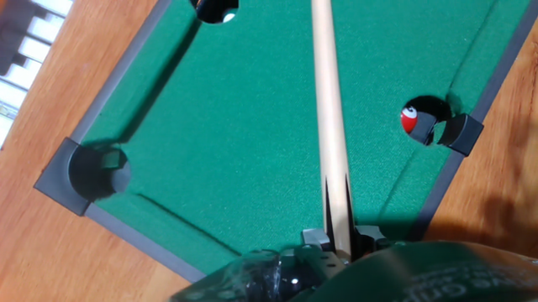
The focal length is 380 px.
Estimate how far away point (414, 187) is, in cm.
24.6
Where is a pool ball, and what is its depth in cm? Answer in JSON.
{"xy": [410, 120], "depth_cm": 29.0}
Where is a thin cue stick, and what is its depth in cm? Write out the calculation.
Position in the image: (330, 109)
Edges: (318, 131), (343, 130)
Size in pixels = √((343 − 318)² + (131 − 130)²) = 25 px
True size ≈ 1.2 cm
Depth = focal length × true size ÷ size in pixels = 380 × 1.2 ÷ 25 = 18.2 cm
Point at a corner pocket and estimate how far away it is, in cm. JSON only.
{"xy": [96, 170], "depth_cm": 27.6}
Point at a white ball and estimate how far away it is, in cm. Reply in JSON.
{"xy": [227, 17], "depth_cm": 30.2}
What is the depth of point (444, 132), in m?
0.27
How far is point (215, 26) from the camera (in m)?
0.28
